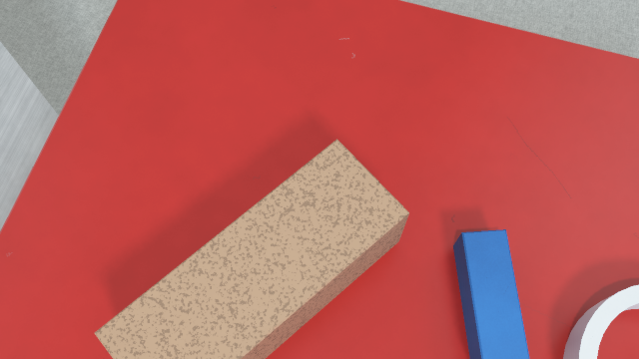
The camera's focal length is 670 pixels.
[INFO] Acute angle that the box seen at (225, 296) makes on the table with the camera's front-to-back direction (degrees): 49°
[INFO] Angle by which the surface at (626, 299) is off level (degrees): 0°
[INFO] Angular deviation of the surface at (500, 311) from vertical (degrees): 90°
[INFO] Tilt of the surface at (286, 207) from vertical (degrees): 90°
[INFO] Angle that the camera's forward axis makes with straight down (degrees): 22°
